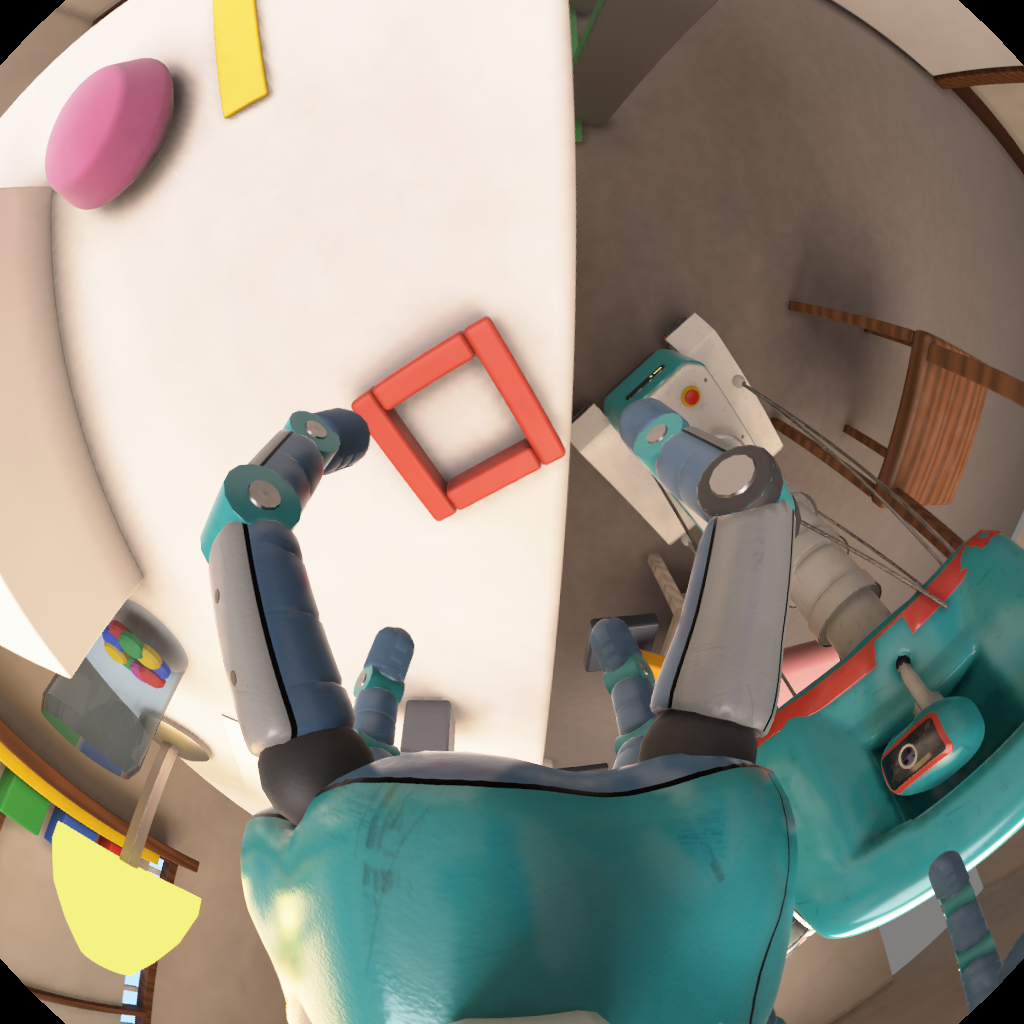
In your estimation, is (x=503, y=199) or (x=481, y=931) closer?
(x=481, y=931)

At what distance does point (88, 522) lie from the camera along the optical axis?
20.3cm

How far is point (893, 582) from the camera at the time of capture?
5.040 feet

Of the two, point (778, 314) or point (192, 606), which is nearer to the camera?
point (192, 606)

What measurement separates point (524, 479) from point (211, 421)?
206mm

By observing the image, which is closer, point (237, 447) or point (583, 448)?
point (237, 447)

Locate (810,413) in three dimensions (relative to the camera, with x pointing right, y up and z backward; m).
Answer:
(0.954, 0.315, -1.041)

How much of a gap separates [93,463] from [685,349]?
102.3 cm

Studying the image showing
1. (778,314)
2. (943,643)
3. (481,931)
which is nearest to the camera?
(481,931)

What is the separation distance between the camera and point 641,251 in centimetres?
81.4

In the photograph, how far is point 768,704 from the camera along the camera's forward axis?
3.9 centimetres

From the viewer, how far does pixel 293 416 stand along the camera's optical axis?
0.257ft

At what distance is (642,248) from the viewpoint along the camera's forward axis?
81.0cm

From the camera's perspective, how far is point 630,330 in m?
0.92

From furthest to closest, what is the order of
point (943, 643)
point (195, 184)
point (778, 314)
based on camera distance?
point (778, 314) → point (943, 643) → point (195, 184)

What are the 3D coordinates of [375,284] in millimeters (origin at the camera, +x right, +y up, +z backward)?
(-70, 117, -180)

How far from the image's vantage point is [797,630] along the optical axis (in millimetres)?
1609

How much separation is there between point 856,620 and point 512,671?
1.482 ft

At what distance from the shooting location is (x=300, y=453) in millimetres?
72

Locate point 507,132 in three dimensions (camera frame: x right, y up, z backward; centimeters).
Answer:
(-0.2, 18.8, -14.1)

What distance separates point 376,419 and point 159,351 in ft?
0.55

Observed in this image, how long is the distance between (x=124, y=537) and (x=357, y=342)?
0.29 meters

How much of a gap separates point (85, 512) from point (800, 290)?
147.1 cm
